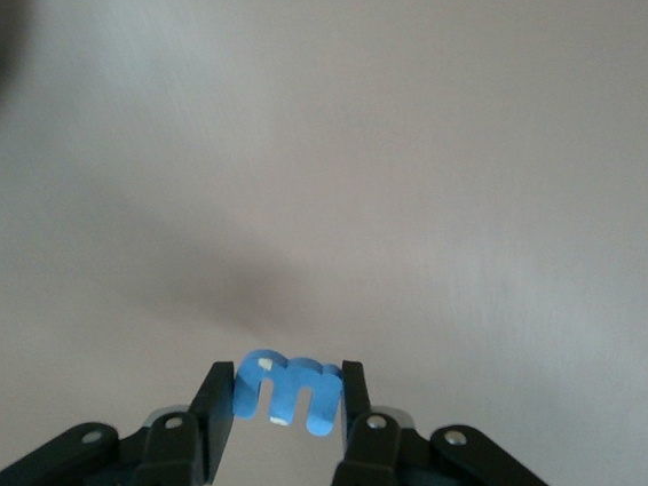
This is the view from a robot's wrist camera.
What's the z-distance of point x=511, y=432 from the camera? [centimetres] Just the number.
22.7
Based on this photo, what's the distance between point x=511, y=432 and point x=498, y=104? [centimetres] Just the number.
16.3
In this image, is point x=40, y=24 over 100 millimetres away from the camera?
Yes.
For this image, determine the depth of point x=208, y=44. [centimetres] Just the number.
20.2
